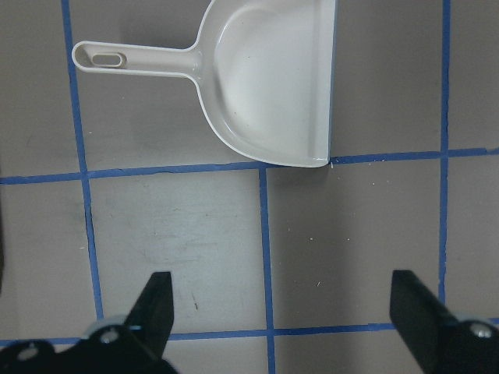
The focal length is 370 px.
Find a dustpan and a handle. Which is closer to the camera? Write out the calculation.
Dustpan: at (259, 60), depth ≈ 46.5 cm
Handle: at (92, 56), depth ≈ 38.8 cm
Depths: 38.8 < 46.5
Closer to the camera: handle
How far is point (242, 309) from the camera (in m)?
0.513
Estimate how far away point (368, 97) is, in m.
0.469
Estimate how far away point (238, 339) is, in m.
0.519
